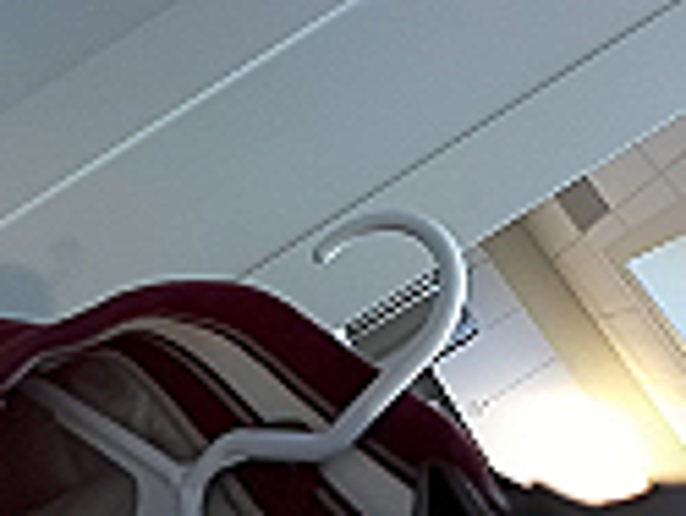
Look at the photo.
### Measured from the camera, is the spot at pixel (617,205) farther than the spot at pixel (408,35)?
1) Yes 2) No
1)

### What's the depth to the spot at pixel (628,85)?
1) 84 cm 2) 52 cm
2)

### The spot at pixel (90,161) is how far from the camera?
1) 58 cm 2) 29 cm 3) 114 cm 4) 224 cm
1)

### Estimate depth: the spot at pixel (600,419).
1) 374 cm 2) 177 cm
1)

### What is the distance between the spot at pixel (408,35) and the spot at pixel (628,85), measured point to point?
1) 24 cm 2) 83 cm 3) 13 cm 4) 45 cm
1)

